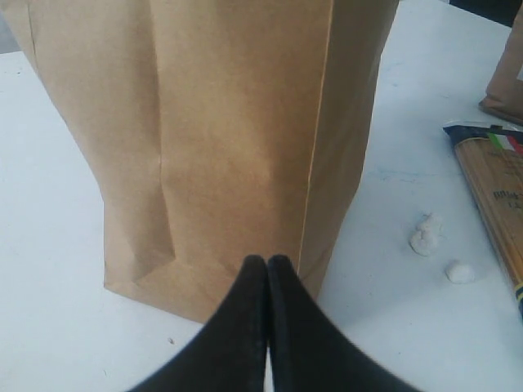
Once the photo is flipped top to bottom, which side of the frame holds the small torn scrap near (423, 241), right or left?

right

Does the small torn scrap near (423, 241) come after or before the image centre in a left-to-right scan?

after

